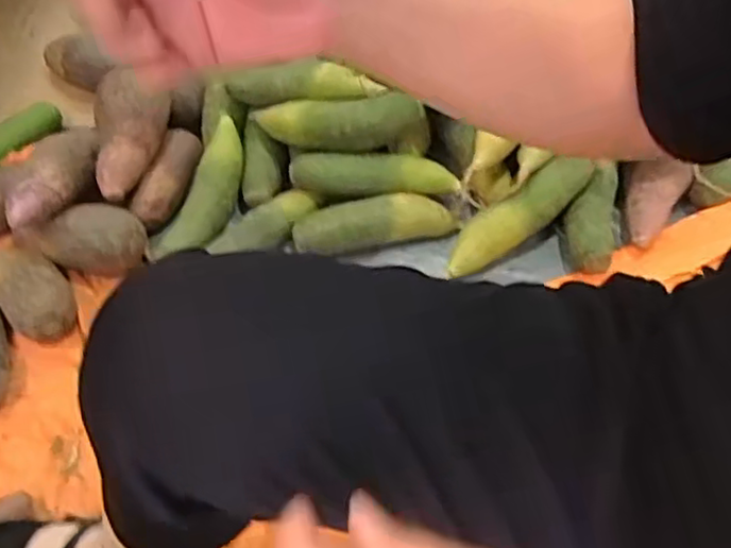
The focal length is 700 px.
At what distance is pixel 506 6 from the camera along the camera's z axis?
33.3cm

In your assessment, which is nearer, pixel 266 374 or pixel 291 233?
pixel 266 374

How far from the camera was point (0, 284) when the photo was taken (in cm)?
76.2

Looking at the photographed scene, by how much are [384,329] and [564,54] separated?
0.17 m

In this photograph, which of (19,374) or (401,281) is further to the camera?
(19,374)

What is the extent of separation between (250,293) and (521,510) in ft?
0.59

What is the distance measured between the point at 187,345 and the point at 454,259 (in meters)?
0.49

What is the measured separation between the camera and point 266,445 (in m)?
0.38

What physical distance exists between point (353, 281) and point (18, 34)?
1030 mm

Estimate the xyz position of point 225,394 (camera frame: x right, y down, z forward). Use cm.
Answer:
(-7.8, 6.7, 38.6)

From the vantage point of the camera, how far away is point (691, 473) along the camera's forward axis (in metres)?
0.34

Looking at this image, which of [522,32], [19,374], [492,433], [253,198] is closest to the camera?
[522,32]

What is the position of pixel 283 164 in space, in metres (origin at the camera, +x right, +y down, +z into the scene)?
(-0.106, -0.141, 0.892)

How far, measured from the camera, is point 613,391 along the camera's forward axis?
0.37m

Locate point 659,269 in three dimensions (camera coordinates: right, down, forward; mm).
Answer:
(345, -6, 834)

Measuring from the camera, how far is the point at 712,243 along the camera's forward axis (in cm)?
82.6

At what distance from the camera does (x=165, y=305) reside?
14.58 inches

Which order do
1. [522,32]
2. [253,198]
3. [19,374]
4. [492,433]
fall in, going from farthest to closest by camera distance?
[253,198], [19,374], [492,433], [522,32]

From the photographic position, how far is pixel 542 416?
1.211ft

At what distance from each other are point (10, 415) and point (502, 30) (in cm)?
66.6

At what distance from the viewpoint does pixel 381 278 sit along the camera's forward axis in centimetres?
37.8

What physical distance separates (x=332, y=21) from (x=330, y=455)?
0.22 m
